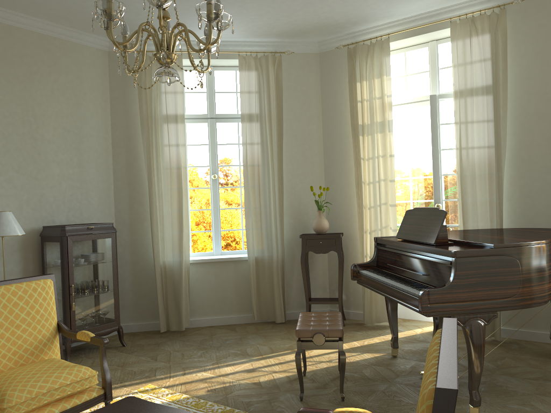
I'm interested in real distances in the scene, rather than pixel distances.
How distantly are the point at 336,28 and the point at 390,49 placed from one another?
2.54ft

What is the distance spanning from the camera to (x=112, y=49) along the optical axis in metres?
5.89

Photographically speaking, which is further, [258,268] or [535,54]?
[258,268]

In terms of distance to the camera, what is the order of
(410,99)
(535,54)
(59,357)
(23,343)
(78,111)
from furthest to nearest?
(410,99)
(78,111)
(535,54)
(59,357)
(23,343)

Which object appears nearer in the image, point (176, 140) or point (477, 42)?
point (477, 42)

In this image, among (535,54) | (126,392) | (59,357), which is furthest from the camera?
(535,54)

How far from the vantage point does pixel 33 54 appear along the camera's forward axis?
515 cm

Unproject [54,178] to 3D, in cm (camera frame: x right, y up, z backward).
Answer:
(-245, 31, -530)

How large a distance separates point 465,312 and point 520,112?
8.93 feet

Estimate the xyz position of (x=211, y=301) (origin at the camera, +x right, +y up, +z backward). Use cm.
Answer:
(-82, -122, -609)

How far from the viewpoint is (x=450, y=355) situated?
4.18 ft

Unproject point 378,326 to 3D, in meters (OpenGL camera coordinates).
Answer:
(1.23, -1.44, -5.71)

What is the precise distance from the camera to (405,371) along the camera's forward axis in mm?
4178

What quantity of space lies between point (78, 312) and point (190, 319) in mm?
1528

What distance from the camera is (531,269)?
3266 millimetres

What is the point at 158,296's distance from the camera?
575 cm

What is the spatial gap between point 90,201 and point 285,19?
10.2ft

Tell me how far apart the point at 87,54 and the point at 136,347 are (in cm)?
347

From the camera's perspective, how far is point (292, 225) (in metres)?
6.25

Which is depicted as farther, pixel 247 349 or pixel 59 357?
pixel 247 349

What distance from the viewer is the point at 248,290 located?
6157 mm

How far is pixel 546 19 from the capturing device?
476 centimetres

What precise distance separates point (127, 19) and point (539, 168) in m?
4.62
